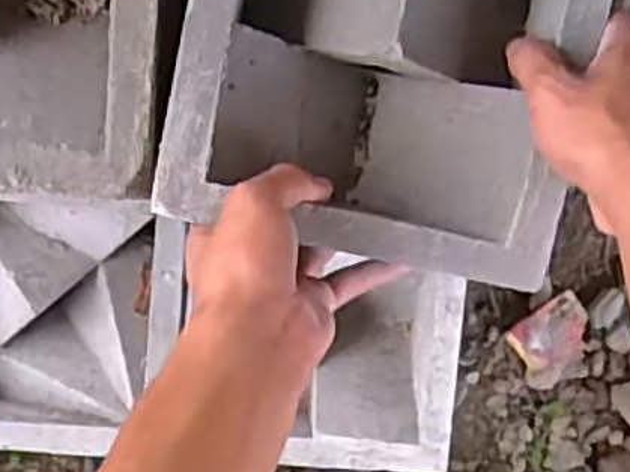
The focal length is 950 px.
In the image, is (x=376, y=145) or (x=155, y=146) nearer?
(x=155, y=146)

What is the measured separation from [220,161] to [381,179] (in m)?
0.099

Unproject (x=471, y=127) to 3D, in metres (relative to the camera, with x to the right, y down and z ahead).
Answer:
(0.081, -0.057, 0.491)

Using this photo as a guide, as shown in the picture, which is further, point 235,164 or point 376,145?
point 376,145

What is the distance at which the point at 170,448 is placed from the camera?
35.1 centimetres

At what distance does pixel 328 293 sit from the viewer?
474mm

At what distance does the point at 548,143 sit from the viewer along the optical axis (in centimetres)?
43.3

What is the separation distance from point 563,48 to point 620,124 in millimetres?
76

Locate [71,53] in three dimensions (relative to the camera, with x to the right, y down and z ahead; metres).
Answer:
(-0.125, -0.094, 0.494)

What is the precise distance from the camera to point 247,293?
0.400m

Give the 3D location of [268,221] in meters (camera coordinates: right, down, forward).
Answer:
(-0.021, -0.006, 0.423)

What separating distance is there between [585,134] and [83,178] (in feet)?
0.786

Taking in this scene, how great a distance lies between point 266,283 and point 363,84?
0.160 meters

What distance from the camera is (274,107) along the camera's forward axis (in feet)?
1.590

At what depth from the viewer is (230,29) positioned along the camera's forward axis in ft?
1.493

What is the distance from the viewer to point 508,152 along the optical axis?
47.8 centimetres

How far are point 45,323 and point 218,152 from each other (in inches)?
12.60

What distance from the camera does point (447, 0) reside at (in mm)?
488

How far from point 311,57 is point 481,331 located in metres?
0.569

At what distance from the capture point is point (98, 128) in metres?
0.472
